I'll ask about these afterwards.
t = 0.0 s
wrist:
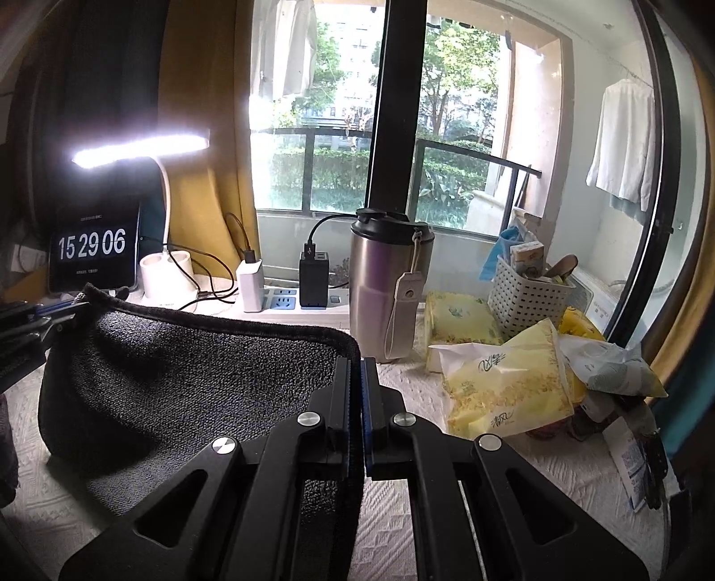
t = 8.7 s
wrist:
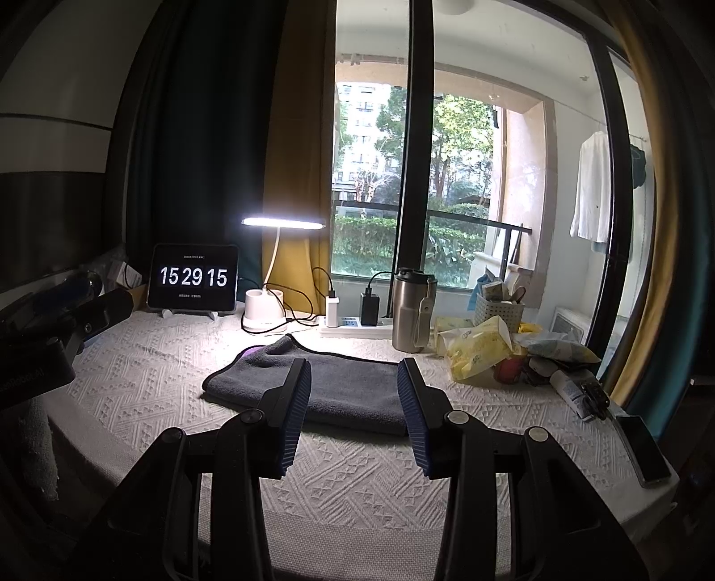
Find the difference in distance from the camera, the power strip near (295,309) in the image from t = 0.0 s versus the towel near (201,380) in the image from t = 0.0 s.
22.9cm
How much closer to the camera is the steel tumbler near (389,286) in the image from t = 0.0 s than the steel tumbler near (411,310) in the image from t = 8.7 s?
27.0cm
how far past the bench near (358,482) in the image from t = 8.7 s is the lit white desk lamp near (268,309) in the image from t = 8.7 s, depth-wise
38.9cm
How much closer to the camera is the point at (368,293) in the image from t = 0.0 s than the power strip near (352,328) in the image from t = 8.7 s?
32.8cm
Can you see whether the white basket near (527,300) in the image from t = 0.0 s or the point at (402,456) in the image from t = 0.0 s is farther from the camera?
the white basket near (527,300) in the image from t = 0.0 s
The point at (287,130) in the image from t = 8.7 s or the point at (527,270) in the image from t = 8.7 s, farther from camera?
the point at (527,270) in the image from t = 8.7 s
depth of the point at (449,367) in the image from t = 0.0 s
24.2cm
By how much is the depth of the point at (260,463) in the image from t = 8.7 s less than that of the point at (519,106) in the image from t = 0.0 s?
168.3cm
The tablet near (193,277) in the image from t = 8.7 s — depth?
62.5cm
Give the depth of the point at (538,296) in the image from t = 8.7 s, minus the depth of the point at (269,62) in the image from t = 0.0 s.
80.7cm
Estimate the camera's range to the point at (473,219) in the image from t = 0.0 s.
220.5cm
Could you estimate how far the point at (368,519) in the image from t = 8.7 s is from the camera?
19.4cm
